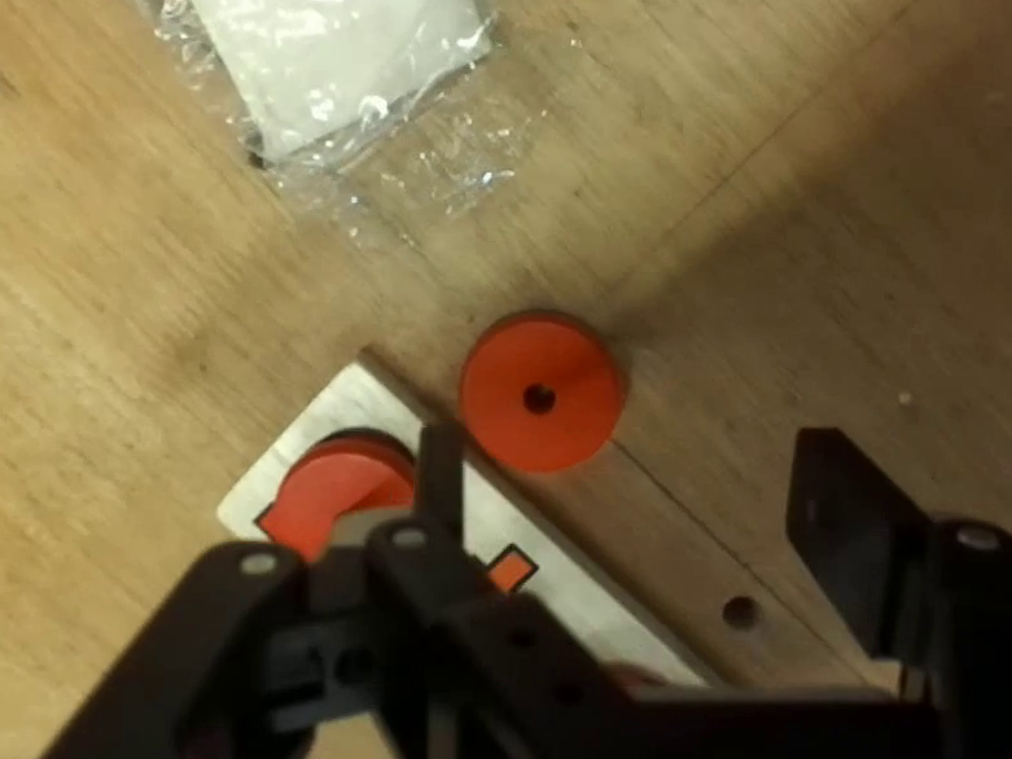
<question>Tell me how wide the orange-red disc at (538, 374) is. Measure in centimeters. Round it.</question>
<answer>Close to 4 centimetres.</answer>
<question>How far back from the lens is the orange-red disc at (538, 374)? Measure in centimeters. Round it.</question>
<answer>21 centimetres.</answer>
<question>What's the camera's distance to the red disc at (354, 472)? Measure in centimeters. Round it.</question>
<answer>The depth is 21 centimetres.</answer>
